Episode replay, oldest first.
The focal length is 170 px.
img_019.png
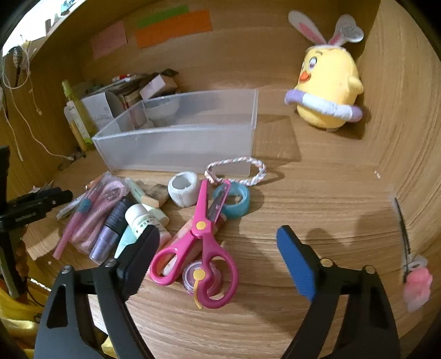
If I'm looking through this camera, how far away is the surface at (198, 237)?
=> 143 millimeters
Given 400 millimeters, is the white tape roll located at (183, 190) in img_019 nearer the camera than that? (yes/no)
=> yes
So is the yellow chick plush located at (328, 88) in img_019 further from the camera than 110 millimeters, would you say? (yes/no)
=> yes
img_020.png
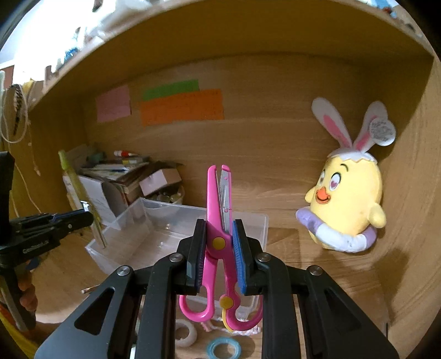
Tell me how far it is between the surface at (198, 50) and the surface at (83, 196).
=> 405 millimeters
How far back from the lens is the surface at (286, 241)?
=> 295 millimeters
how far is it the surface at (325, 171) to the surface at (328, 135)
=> 96 millimeters
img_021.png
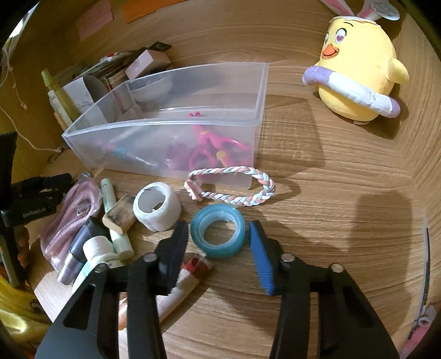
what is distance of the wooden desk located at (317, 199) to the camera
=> 133 millimeters
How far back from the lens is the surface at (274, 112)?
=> 227 millimeters
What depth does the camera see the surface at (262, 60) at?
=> 266 millimeters
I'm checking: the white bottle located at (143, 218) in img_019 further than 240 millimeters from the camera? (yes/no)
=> no
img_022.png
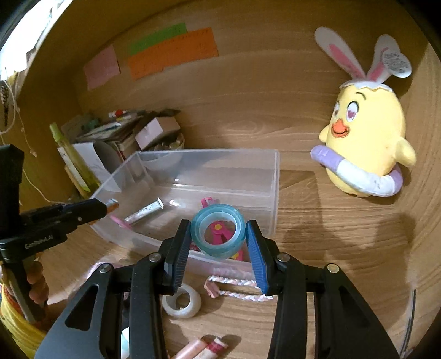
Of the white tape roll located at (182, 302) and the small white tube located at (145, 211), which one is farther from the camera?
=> the small white tube
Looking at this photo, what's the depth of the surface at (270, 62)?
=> 233 millimeters
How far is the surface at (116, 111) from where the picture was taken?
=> 360 millimeters
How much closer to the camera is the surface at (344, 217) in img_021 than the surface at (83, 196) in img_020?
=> 206 millimeters
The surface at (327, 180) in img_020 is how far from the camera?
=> 241 millimeters
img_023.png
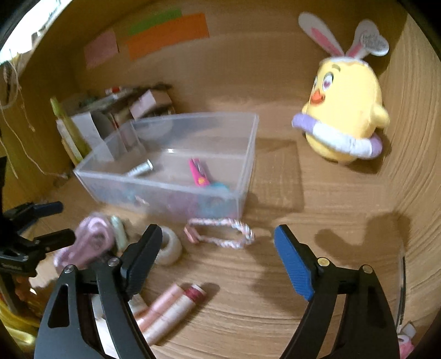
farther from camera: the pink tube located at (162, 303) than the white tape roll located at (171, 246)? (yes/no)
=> no
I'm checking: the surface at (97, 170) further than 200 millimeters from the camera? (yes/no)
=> yes
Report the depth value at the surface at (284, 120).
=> 342 millimeters
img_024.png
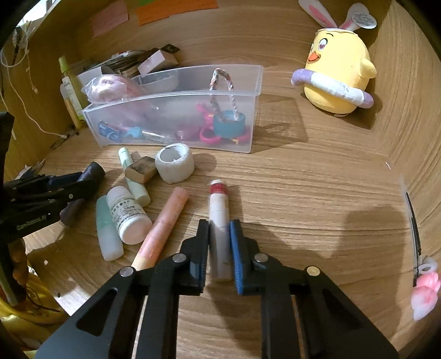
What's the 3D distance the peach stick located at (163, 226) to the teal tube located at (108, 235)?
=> 54 millimeters
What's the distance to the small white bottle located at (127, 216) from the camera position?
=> 112 millimeters
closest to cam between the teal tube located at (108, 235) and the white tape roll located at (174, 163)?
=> the teal tube
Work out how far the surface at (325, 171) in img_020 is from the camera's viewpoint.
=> 250 millimeters
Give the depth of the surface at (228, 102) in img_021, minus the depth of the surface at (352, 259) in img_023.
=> 114 millimeters
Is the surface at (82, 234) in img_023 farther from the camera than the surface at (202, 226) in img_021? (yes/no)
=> yes
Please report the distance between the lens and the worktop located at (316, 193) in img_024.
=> 144 millimeters
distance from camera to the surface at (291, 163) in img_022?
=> 308 millimeters
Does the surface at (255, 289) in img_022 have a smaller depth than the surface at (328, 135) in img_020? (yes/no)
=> yes
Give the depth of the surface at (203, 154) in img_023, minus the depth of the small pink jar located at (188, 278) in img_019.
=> 181 millimeters
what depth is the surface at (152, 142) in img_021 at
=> 132 millimeters
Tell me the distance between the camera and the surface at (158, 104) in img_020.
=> 346 millimeters
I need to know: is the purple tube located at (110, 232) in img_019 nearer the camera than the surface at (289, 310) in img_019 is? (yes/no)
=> no
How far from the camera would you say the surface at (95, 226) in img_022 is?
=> 194 millimeters
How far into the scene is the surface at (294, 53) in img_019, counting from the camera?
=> 281 millimeters
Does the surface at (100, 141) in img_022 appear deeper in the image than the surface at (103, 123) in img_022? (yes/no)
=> no
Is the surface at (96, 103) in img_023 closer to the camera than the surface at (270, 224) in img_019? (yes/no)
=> no
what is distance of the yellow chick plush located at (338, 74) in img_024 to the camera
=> 169 millimeters
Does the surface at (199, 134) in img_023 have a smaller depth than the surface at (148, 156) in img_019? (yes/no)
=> no
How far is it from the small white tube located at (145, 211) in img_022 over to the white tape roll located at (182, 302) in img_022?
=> 155 millimeters
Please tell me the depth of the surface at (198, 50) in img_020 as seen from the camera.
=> 230 millimeters
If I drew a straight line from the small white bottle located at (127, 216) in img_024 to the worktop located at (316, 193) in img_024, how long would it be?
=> 165 millimeters
